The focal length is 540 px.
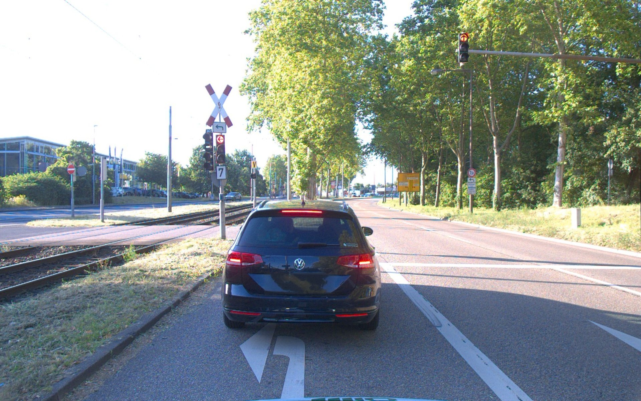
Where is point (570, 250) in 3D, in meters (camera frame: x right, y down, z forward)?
(7.42, 1.53, 16.32)

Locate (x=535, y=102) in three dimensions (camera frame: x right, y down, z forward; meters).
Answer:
(20.06, -8.66, 51.56)

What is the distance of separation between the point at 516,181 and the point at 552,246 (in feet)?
121

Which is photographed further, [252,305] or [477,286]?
[477,286]

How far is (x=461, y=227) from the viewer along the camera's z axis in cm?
2865

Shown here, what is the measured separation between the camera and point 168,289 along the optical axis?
794cm

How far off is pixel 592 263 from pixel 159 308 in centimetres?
1049

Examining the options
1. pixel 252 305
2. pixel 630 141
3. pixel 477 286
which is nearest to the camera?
pixel 252 305

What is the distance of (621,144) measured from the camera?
28747mm

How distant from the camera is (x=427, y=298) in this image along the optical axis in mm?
8231

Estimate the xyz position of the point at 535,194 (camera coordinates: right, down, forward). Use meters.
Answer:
(19.65, -0.26, 50.49)

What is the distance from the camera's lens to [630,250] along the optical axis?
15856 millimetres

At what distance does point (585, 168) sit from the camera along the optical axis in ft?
136

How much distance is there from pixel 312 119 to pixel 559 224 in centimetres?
1877

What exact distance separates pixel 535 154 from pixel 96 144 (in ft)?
186

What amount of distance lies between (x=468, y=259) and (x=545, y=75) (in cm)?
2362

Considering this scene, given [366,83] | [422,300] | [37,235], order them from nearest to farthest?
1. [422,300]
2. [37,235]
3. [366,83]

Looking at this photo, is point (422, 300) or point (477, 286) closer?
point (422, 300)

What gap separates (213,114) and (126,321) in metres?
12.8

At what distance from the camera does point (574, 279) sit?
10396 millimetres

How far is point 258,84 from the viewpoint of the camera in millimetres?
58304

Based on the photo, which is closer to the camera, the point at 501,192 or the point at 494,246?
the point at 494,246

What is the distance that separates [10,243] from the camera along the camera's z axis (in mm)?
17157
